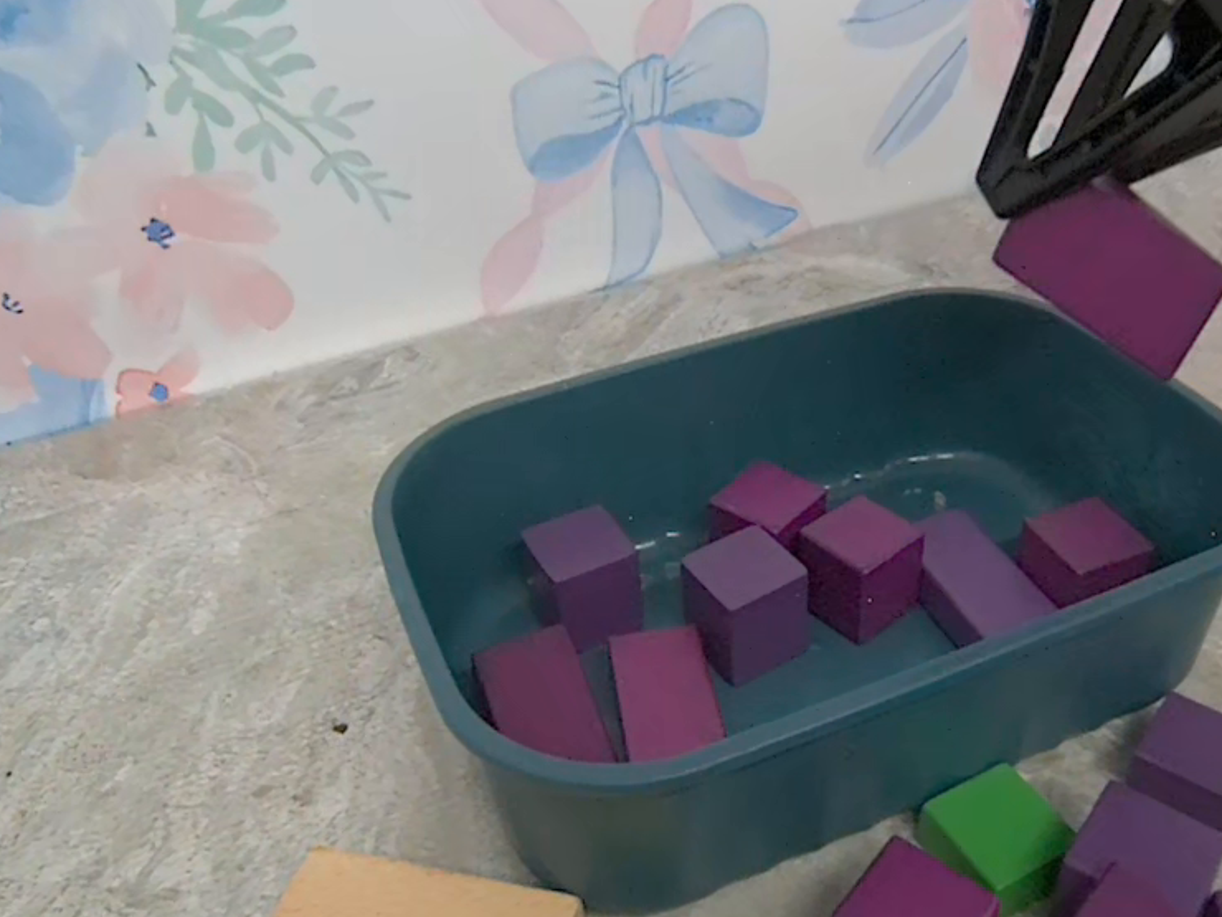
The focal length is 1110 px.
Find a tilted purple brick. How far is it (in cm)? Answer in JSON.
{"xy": [1112, 270], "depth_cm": 28.6}
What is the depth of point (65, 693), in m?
0.358
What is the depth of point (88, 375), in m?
0.504
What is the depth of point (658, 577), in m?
0.385
